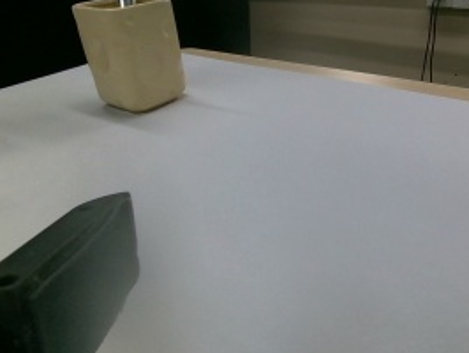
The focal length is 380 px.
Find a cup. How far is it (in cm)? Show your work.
Position in the image: (129, 34)
Edges: (122, 7), (142, 109)
Apparent size = sqrt((142 - 122)**2 + (109 - 7)**2) = 104 px
Real size ~ 10.2 cm
Depth = focal length * real size / apparent size = 380 * 10.2 / 104 = 37.3 cm
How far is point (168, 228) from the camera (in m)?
0.251
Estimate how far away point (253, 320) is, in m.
0.188
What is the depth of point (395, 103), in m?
0.409
